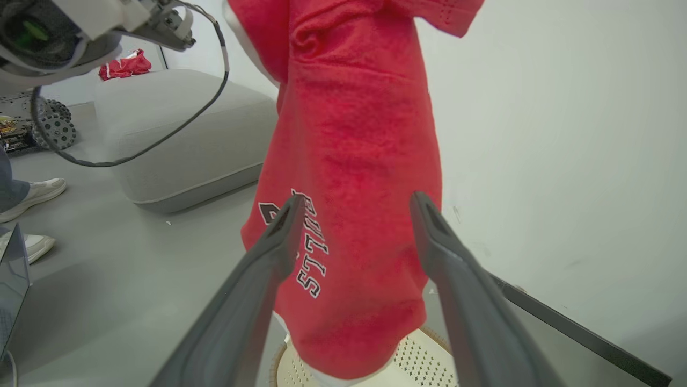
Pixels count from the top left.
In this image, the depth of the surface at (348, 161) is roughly 12.7 cm.
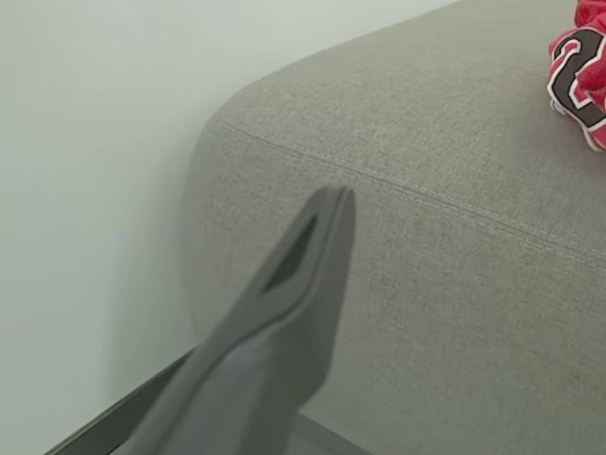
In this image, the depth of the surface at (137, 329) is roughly 64.3 cm.
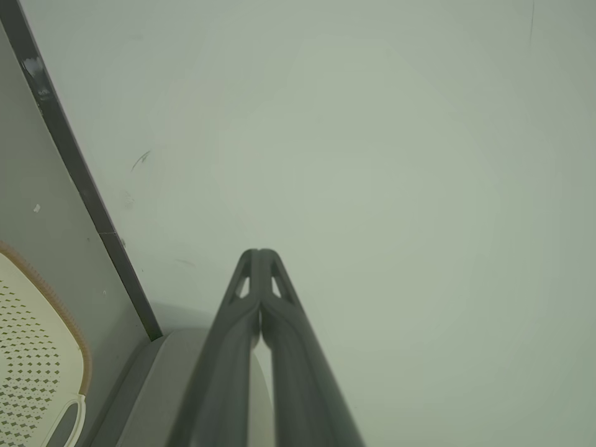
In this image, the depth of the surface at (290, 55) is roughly 47.9 cm.
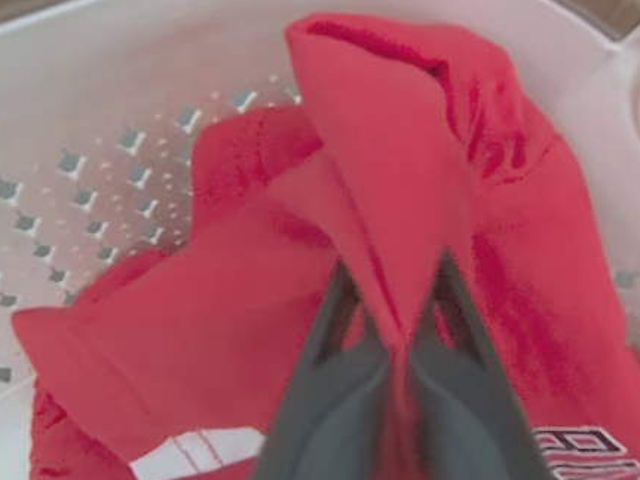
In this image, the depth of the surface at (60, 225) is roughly 17.2 cm.
